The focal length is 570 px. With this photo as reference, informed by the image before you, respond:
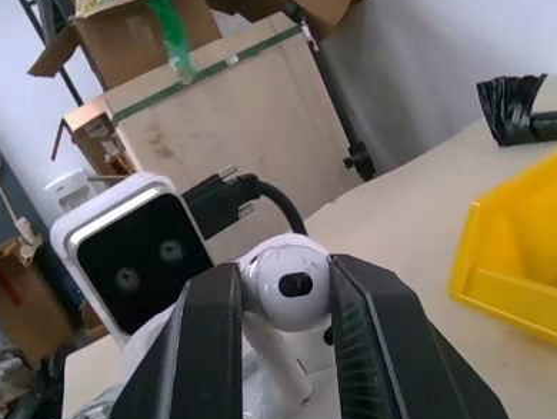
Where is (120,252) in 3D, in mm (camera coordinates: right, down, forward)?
(-55, 15, 193)

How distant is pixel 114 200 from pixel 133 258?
21 millimetres

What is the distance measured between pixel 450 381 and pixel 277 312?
4.1 cm

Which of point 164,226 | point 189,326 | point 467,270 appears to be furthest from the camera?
point 467,270

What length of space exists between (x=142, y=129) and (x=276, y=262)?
1.164m

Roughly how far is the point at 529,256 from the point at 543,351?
3.06 inches

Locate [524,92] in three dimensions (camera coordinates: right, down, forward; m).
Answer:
(0.312, -0.148, 0.731)

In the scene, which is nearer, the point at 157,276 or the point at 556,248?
the point at 157,276

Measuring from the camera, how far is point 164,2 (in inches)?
47.12

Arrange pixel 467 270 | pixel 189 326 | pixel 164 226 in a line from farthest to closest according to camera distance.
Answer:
pixel 467 270 → pixel 164 226 → pixel 189 326

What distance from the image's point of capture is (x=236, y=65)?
125.8 cm

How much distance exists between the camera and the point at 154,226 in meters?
0.194

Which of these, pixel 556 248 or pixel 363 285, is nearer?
pixel 363 285

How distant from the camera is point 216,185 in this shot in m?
0.218

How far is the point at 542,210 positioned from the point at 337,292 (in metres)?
0.359

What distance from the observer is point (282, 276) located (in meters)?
0.101

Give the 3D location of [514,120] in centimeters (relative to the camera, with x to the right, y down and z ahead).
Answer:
(29.9, -11.2, 72.8)

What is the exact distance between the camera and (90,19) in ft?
3.932

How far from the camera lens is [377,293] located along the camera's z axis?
7.9cm

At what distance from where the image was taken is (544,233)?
1.324ft

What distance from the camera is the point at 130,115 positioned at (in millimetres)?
1202

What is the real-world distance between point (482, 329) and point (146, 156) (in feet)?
3.141
